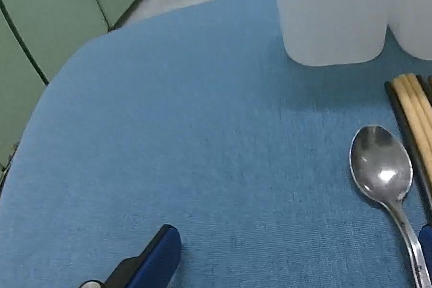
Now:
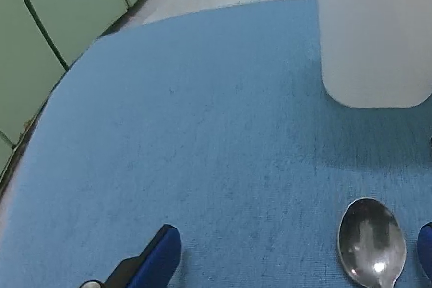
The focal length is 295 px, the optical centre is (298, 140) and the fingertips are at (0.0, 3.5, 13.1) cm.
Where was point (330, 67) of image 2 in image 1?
[289, 36]
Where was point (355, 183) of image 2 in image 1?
[316, 124]
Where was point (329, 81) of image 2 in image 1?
[290, 48]
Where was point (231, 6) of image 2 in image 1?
[198, 3]
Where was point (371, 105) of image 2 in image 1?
[329, 63]
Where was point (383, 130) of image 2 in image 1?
[340, 82]
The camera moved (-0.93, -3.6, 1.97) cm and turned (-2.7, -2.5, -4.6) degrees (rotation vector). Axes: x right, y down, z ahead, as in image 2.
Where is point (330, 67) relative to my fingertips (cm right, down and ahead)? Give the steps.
Match in image 1: (289, 36)
Lens distortion: too large to triangulate
Depth ~ 14.1 cm
Right of the camera = (x - centre x) * depth / focal length = (330 - 298) * 14.1 / 295 = 1.5 cm
Down from the camera = (y - centre y) * depth / focal length = (67 - 140) * 14.1 / 295 = -3.5 cm
From the fingertips = (right, down, depth) - fingertips = (1.5, -3.5, 14.1) - (0.0, 3.5, 13.1) = (1.5, -7.0, 1.0) cm
Between the fingers? no
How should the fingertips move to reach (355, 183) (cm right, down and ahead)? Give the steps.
Match in image 1: (316, 124)
Lens distortion: small
Without the rotation = (316, 124) rotated by (2.7, 2.5, 4.6) degrees = (331, 112)
Shift in y = 112 - 183 = -71 px
Pixels from centre = 112 - 140 = -28 px
Depth = (focal length * move down - pixels from centre * move ahead) / shift = (295 * (-3.6) - (-28) * 1.97) / (-71) = (-1062 - (-55.16)) / (-71) = -1006.84 / (-71) = 14.2 cm
Right of the camera = (x - centre x) * depth / focal length = (355 - 298) * 14.2 / 295 = 2.7 cm
Down from the camera = (y - centre y) * depth / focal length = (183 - 140) * 14.2 / 295 = 2.1 cm
From the fingertips = (right, down, depth) - fingertips = (2.7, 2.1, 14.2) - (0.0, 3.5, 13.1) = (2.7, -1.4, 1.1) cm
Between the fingers? maybe
